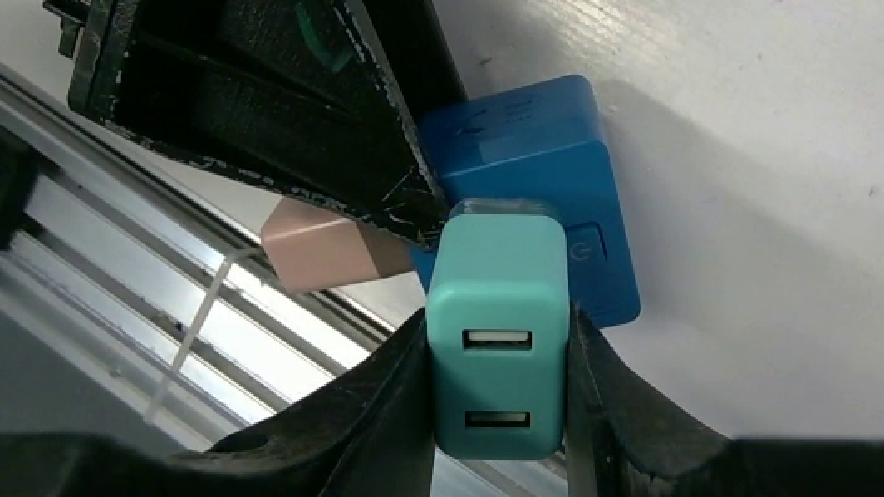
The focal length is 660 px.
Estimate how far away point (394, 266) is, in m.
0.20
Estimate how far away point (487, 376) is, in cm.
10.3
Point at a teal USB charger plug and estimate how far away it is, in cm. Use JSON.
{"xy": [499, 301], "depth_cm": 11.4}
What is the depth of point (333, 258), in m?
0.20
